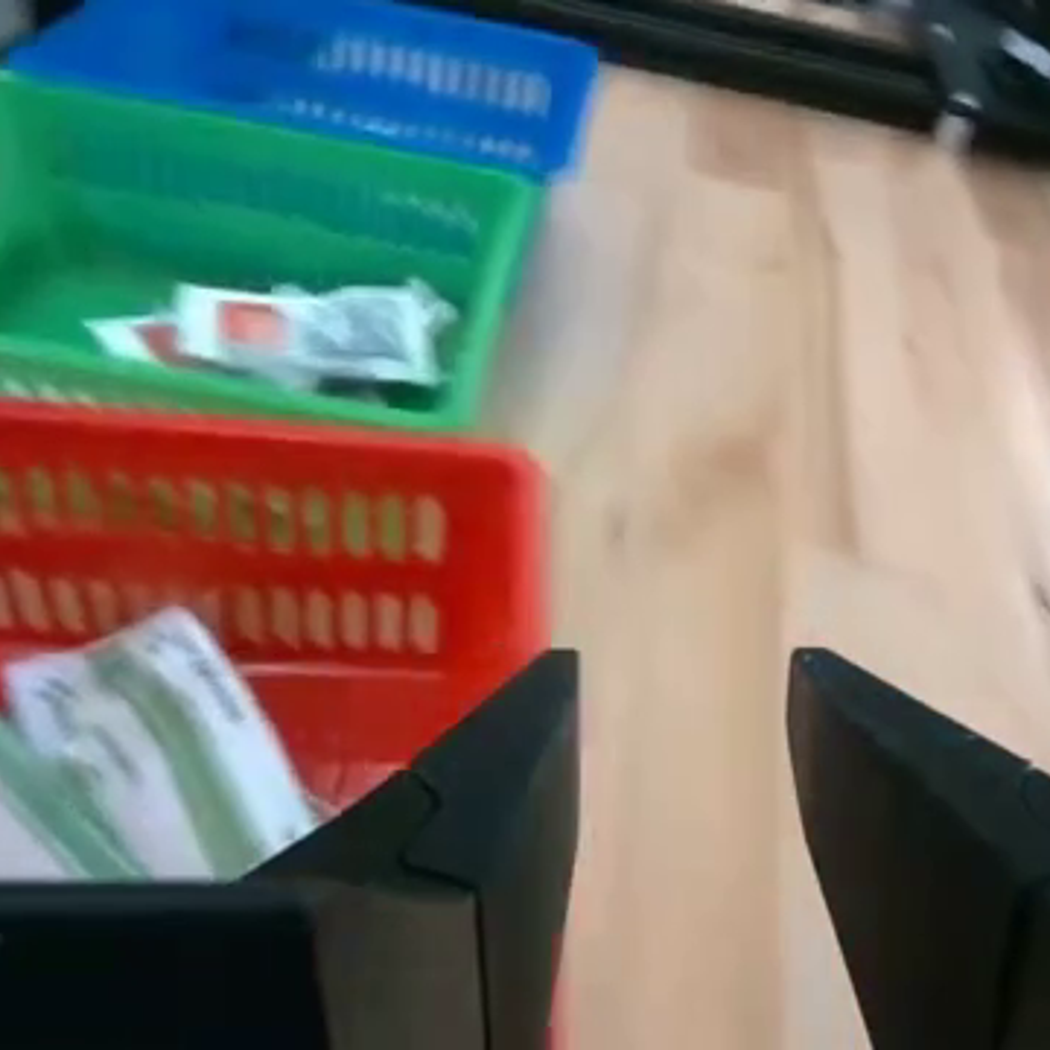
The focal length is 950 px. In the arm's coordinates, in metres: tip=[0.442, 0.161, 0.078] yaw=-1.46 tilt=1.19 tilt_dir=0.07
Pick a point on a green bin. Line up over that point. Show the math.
Green bin: pixel (10, 217)
Where the gripper would land: (616, 996)
Error right in the image ≈ -0.170 m
Error up in the image ≈ 0.177 m
Image right, in the arm's axes = (cos(yaw), sin(yaw)) = (cos(-1.46), sin(-1.46)) = (0.111, -0.994)
Image up, in the arm's axes = (-sin(yaw), cos(yaw)) = (0.994, 0.111)
Move = error right × image right + error up × image up = -0.170 × (0.111, -0.994) + 0.177 × (0.994, 0.111) = (0.157, 0.189) m
Goal = tip + move = (0.442, 0.161) + (0.157, 0.189) = (0.599, 0.350) m
Distance to move = √(0.157² + 0.189²) = 0.246 m
Lined up already (within 0.02 m)? 0.246 ≥ 0.02, so no
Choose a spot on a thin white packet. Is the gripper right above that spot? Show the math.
Thin white packet: pixel (135, 710)
Where the gripper would land: (616, 996)
Error right in the image ≈ -0.088 m
Error up in the image ≈ 0.033 m
Image right, in the arm's axes = (cos(yaw), sin(yaw)) = (cos(-1.46), sin(-1.46)) = (0.111, -0.994)
Image up, in the arm's axes = (-sin(yaw), cos(yaw)) = (0.994, 0.111)
Move = error right × image right + error up × image up = -0.088 × (0.111, -0.994) + 0.033 × (0.994, 0.111) = (0.023, 0.091) m
Goal = tip + move = (0.442, 0.161) + (0.023, 0.091) = (0.465, 0.252) m
Distance to move = √(0.023² + 0.091²) = 0.094 m
Lined up (within 0.02 m)? 0.094 ≥ 0.02, so no
